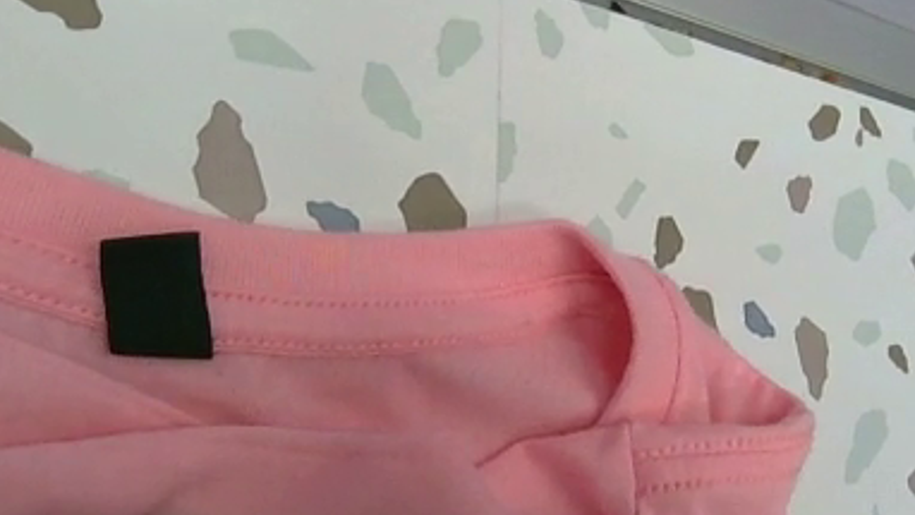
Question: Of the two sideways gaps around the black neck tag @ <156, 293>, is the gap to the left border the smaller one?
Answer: Yes.

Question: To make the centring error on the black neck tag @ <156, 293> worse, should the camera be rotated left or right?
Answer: Right.

